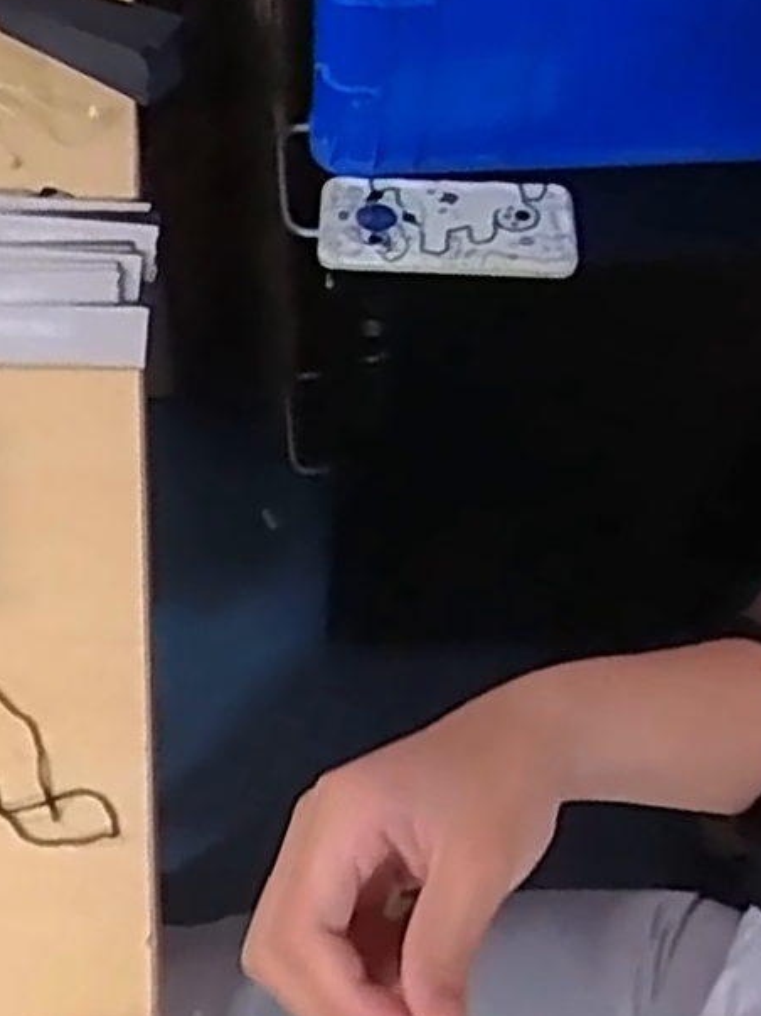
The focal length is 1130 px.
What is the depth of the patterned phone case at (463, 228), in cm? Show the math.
Edges: (317, 226), (578, 233)
Physical size ≈ 17.4 cm
Size in pixels = √((578 − 317)² + (233 − 226)²) = 261 px
Depth = focal length × physical size / size in pixels = 1130 × 17.4 / 261 = 75.3 cm
